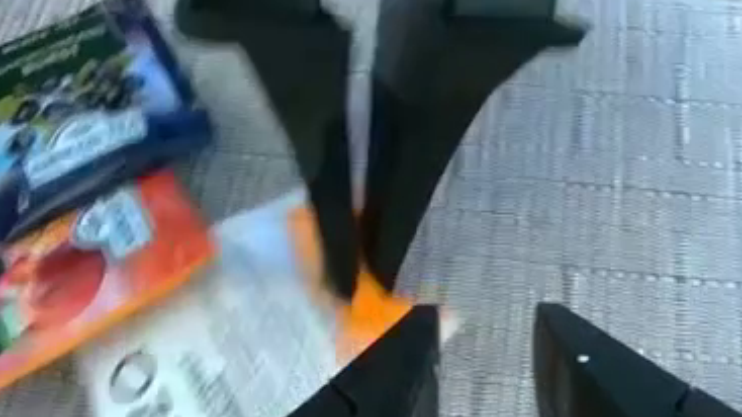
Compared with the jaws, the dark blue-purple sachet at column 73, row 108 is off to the left.
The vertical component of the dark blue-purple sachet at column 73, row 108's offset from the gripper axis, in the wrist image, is 2.3 centimetres up.
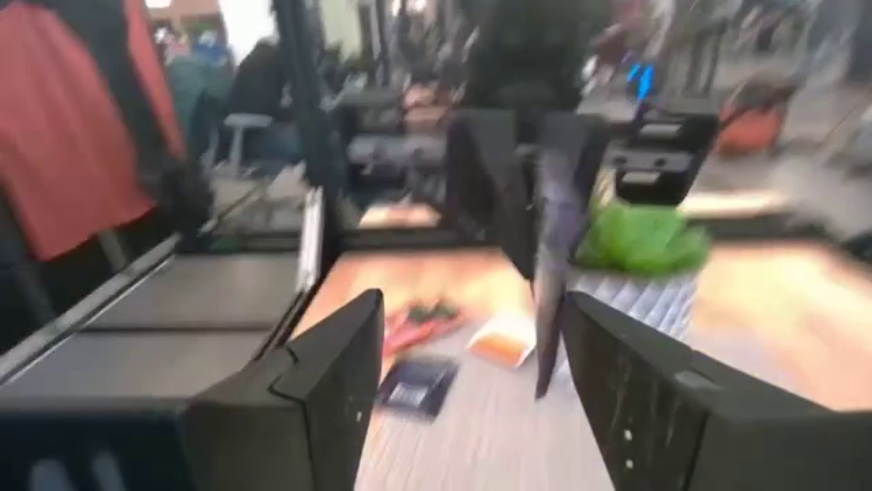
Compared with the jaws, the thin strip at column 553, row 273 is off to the right.
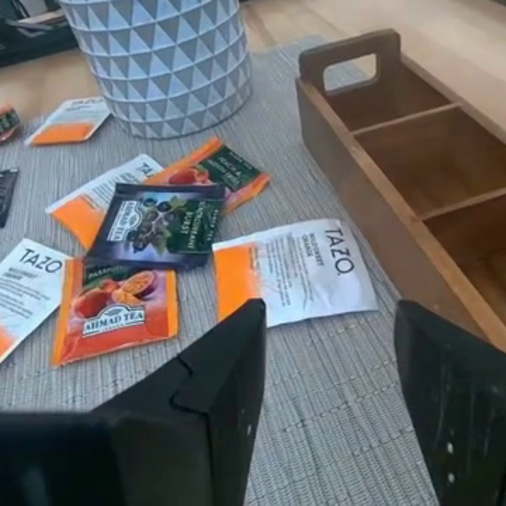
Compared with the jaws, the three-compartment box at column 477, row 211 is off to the right.
